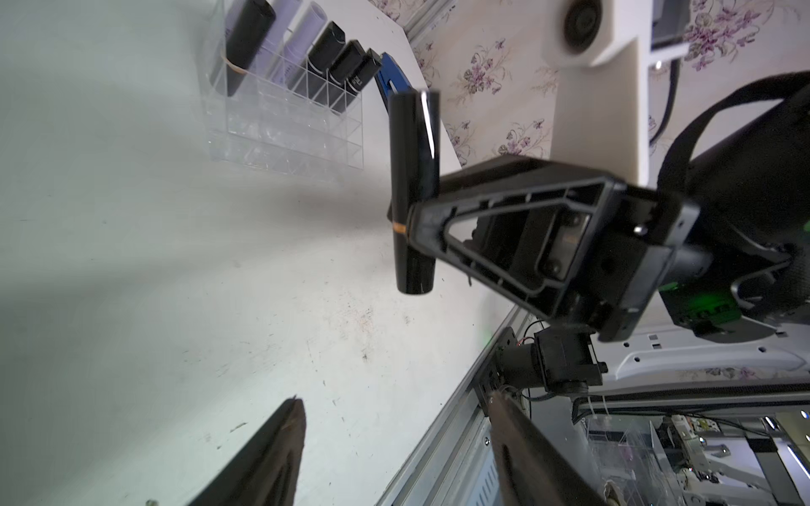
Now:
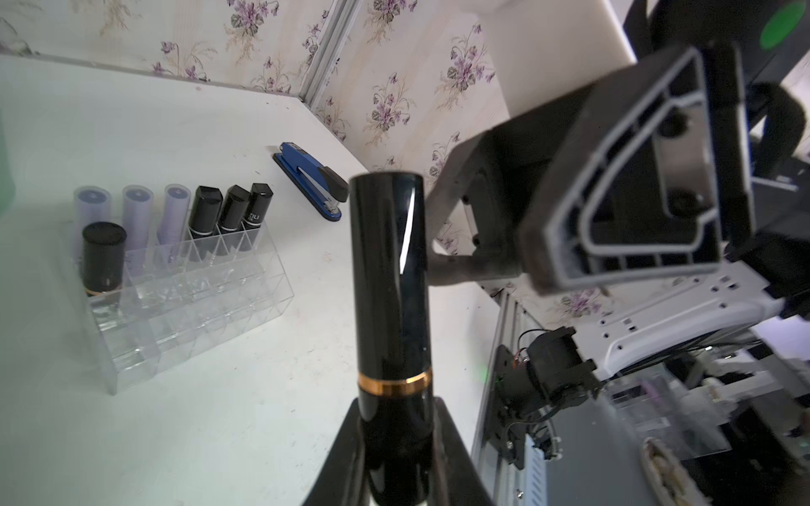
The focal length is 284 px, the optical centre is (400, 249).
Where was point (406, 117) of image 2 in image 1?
[497, 86]
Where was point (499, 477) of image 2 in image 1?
[472, 424]
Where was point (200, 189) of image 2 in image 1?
[332, 24]
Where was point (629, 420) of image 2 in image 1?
[597, 459]
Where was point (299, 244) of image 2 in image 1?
[371, 143]
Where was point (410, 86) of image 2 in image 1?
[513, 57]
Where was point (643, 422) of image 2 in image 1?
[610, 467]
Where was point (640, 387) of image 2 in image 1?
[621, 434]
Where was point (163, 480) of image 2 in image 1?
[228, 241]
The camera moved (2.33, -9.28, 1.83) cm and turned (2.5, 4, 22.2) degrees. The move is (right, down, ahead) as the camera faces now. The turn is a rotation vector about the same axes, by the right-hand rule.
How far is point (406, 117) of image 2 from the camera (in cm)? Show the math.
In image 1: (497, 86)
Lens distortion: small, but non-square pixels can throw off triangulation
Estimated depth ≈ 73.4 cm
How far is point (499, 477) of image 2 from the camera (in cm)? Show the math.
In image 1: (472, 424)
Lens distortion: small, but non-square pixels can throw off triangulation
Estimated depth ≈ 37.0 cm
